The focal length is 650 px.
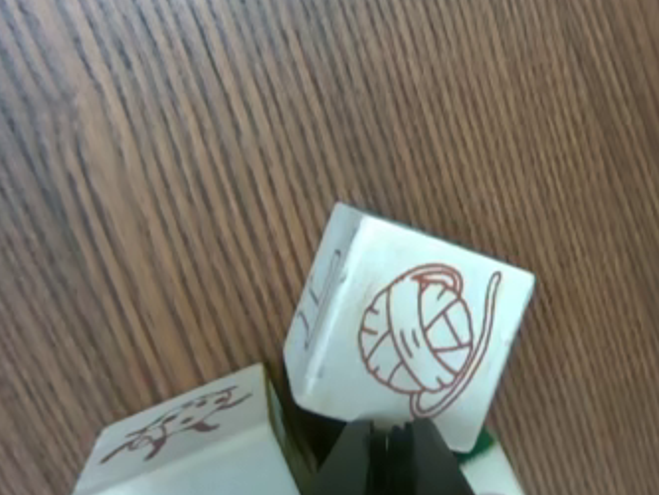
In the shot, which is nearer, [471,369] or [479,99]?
[471,369]

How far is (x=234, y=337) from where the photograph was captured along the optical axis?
0.122m

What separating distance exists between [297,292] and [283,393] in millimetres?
19

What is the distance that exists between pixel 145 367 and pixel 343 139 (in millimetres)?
55

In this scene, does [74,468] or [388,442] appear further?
[74,468]

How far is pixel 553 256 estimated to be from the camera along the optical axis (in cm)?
12.7

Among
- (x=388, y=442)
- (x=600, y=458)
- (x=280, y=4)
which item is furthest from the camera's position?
(x=600, y=458)

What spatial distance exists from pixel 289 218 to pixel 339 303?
0.030m

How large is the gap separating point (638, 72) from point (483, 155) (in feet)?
0.123

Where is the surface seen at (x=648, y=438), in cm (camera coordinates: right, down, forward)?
(7.0, 4.2, 13.6)

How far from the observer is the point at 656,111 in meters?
0.126

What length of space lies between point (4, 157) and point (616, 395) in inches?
5.00

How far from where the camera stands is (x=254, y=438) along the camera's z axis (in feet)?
0.309

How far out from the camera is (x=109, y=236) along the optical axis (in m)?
0.117

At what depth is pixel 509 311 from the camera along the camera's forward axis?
0.318 feet

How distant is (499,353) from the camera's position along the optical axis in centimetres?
9.7

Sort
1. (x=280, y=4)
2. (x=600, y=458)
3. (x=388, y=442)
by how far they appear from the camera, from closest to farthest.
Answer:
(x=388, y=442)
(x=280, y=4)
(x=600, y=458)

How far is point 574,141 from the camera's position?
125 mm

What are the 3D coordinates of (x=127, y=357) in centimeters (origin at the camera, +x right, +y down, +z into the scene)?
(-3.6, 2.0, 12.0)

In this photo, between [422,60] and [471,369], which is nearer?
[471,369]

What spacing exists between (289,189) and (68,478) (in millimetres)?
66

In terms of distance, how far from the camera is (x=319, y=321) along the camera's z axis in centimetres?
9.7

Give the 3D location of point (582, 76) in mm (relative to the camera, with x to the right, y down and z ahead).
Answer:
(51, -34, 123)
